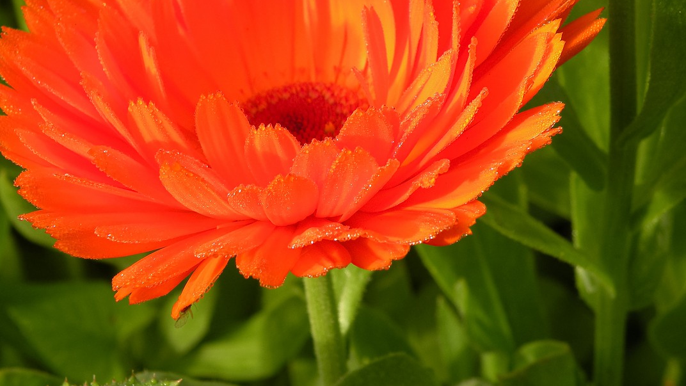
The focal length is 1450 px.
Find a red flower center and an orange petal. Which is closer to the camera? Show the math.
Red flower center: pixel (304, 109), depth ≈ 17.4 cm
Orange petal: pixel (223, 137), depth ≈ 14.1 cm
Comparison: 14.1 < 17.4
Closer to the camera: orange petal
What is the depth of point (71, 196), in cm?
13.9
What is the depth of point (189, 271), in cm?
13.1
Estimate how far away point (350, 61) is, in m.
0.17
